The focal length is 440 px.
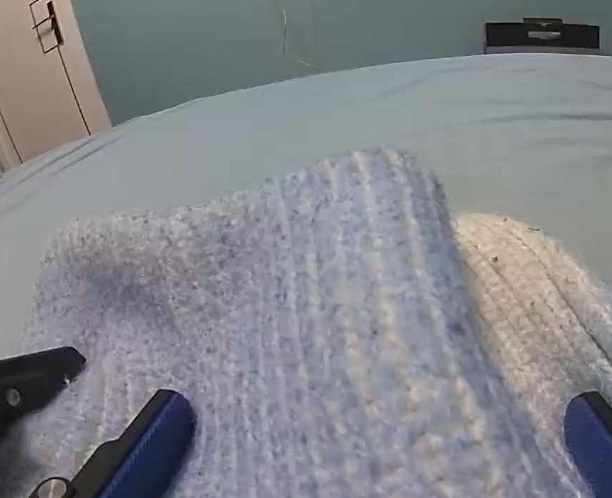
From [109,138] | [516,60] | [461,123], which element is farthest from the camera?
[109,138]

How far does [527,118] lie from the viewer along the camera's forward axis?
0.430 m

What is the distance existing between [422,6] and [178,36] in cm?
94.0

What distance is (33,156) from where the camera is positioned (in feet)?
6.531

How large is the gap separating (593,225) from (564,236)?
31 millimetres

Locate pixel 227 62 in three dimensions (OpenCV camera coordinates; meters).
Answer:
(-0.325, -0.725, 1.585)

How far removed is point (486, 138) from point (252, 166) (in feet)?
0.786

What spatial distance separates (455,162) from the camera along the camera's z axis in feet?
1.226

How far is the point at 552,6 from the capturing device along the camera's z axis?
3.957 feet

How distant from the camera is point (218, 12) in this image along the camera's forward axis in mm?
1472

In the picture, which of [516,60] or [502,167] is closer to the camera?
[502,167]

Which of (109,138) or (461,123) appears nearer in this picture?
(461,123)

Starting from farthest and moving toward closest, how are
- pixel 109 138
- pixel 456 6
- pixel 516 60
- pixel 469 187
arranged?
pixel 456 6 > pixel 109 138 > pixel 516 60 > pixel 469 187

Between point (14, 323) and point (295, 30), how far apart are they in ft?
4.719

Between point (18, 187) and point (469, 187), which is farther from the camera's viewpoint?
point (18, 187)

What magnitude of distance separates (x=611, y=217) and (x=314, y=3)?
144.2 centimetres

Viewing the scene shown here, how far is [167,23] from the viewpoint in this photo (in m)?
1.523

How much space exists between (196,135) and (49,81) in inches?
65.96

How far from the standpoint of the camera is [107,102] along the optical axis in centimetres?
176.4

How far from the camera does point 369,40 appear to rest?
4.737 feet

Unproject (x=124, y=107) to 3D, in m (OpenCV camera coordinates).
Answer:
(-0.832, -0.631, 1.770)

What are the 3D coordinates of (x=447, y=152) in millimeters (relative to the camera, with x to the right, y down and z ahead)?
(131, -93, 391)

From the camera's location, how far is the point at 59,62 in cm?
166.0
